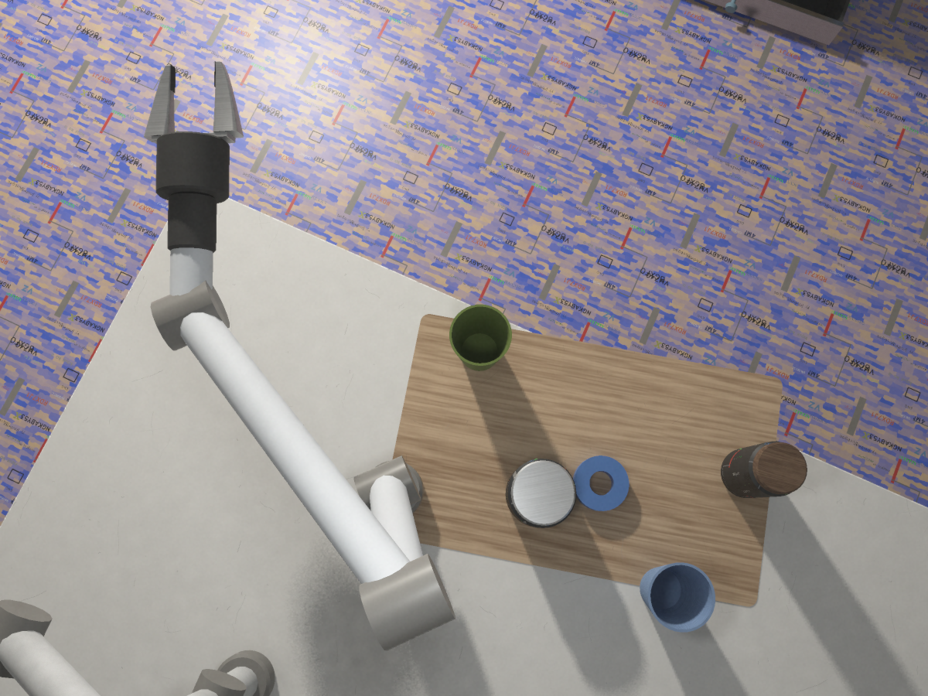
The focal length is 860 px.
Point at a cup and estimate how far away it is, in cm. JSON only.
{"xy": [678, 595], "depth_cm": 110.9}
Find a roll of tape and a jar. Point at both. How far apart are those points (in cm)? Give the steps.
Roll of tape: pixel (615, 479), depth ≈ 112.3 cm
Jar: pixel (540, 493), depth ≈ 104.3 cm
Gap across the image ≈ 10.6 cm
Depth gap = 112.3 − 104.3 = 8.0 cm
Total distance = √(gap across the image² + depth gap²) = √(10.6² + 8.0²) = 13.3 cm
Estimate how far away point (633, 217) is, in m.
1.962
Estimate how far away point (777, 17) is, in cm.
200.3
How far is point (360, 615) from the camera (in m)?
1.111
